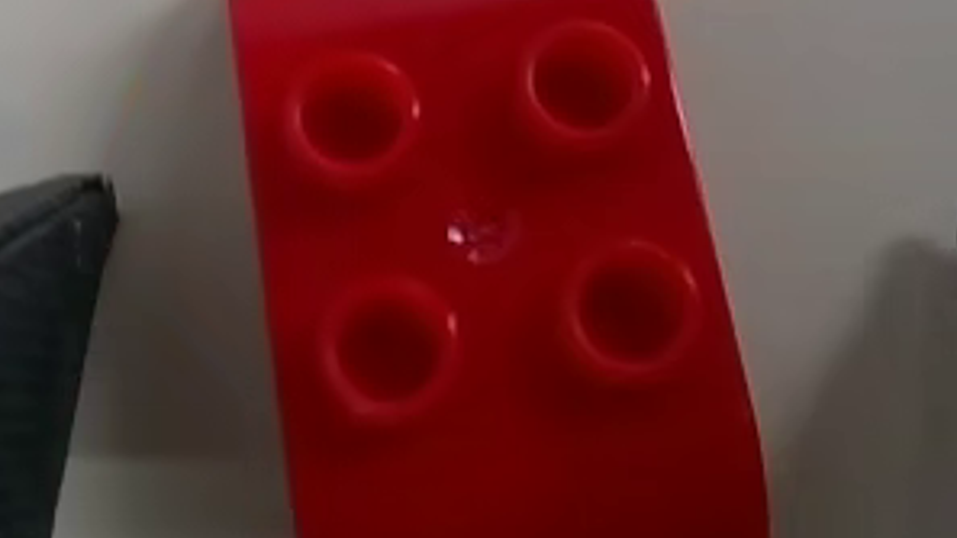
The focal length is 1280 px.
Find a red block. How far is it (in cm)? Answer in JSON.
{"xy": [526, 475], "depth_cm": 8.6}
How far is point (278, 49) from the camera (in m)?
0.094
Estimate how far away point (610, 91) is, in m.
0.094
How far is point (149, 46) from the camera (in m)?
0.115
